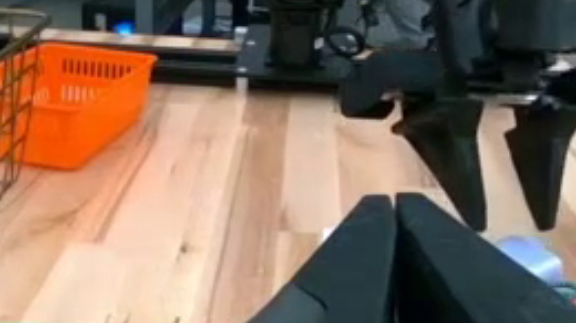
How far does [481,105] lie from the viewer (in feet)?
1.35

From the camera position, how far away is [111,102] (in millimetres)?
597

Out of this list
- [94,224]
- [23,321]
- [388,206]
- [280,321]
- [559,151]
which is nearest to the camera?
[280,321]

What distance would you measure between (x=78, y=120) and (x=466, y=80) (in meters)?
0.29

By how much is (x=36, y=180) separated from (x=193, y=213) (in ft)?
0.42

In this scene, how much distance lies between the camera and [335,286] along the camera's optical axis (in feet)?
0.25

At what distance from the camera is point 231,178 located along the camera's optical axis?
0.57m

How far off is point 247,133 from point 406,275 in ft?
1.86

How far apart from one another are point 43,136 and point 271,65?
0.29 m

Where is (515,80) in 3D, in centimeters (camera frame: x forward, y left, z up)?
(42.1, -13.7, 4.9)

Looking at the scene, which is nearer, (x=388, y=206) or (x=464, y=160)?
(x=388, y=206)

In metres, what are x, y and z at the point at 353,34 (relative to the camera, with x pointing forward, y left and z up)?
(0.764, -0.071, 0.138)

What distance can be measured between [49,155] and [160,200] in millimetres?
99

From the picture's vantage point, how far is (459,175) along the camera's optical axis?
42.5 cm

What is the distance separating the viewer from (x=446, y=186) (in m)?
0.43

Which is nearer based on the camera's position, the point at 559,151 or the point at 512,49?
the point at 512,49

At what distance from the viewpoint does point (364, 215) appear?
97mm

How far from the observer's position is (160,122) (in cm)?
66.9

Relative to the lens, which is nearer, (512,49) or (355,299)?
(355,299)

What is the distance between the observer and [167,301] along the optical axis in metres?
0.42

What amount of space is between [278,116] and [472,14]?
30.5 cm

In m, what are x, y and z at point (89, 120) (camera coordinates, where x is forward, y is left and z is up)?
(0.563, 0.152, 0.032)

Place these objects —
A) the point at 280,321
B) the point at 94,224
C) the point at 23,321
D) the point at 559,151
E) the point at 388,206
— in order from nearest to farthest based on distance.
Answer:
the point at 280,321, the point at 388,206, the point at 23,321, the point at 559,151, the point at 94,224
